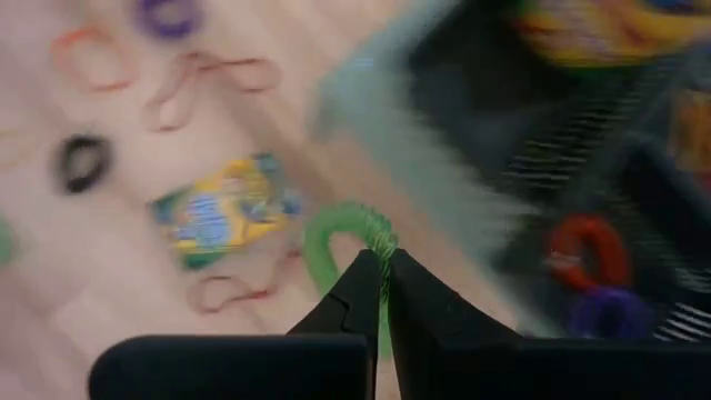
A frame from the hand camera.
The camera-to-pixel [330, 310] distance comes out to 6.7cm.
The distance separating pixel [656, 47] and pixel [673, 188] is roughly 7.8cm.
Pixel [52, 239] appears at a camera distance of 32.3cm.
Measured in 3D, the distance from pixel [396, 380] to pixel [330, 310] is 34.9cm.
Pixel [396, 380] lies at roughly 37.1cm from the camera.
